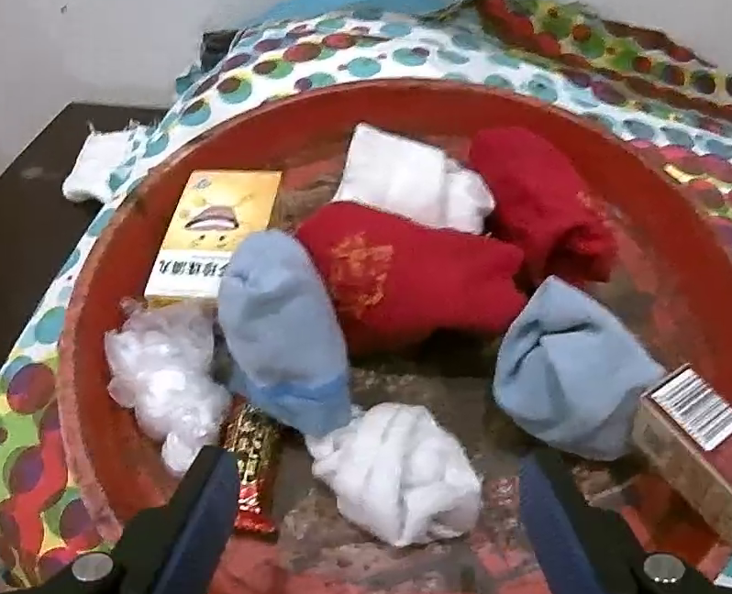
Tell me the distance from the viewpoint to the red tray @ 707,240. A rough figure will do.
0.26 meters
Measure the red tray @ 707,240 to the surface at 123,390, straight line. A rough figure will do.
0.29 meters
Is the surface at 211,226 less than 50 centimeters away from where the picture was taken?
Yes
